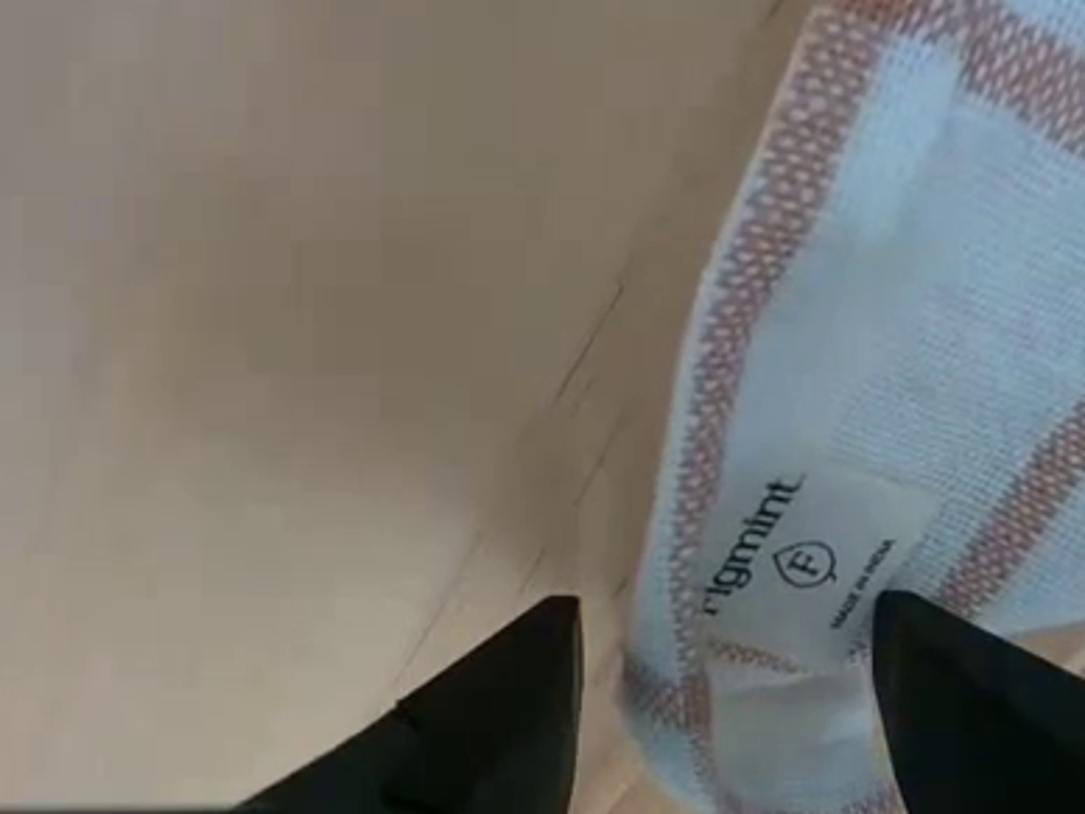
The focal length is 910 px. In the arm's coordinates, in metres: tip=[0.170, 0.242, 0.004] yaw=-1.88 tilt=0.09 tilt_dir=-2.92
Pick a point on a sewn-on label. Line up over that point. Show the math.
Sewn-on label: at (820, 527)
Where the gripper would land: (733, 612)
Error right in the image ~ 0.010 m
Error up in the image ~ 0.012 m
Image right, in the arm's axes = (cos(yaw), sin(yaw)) = (cos(-1.88), sin(-1.88)) = (-0.304, -0.953)
Image up, in the arm's axes = (-sin(yaw), cos(yaw)) = (0.953, -0.304)
Move = error right * image right + error up * image up = 0.010 * (-0.304, -0.953) + 0.012 * (0.953, -0.304) = (0.008, -0.013) m
New position = tip + move = (0.170, 0.242) + (0.008, -0.013) = (0.178, 0.229) m
Distance to move = sqrt(0.008**2 + (-0.013)**2) = 0.015 m
Lined up already (within 0.02 m)? 0.015 < 0.02, so yes
